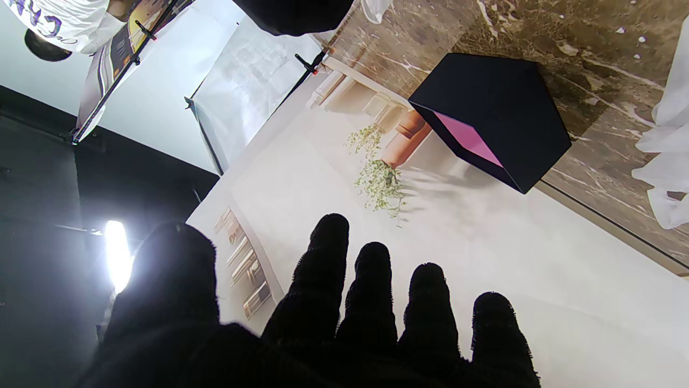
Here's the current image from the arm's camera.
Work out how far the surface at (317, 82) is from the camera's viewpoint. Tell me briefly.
The camera is 1.17 meters from the surface at (317, 82).
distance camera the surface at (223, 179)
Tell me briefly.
Maybe 1.37 meters.
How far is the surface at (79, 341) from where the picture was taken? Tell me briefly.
Approximately 1.74 meters.
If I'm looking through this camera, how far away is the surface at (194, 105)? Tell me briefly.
2.62 meters, roughly.
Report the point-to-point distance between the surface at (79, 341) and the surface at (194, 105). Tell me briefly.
About 1.92 meters apart.
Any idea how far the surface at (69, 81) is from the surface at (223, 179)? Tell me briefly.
Estimated: 2.13 meters.
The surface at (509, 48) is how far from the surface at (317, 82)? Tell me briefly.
Straight line: 1.00 meters.
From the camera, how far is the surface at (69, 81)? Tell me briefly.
Looks like 2.34 meters.
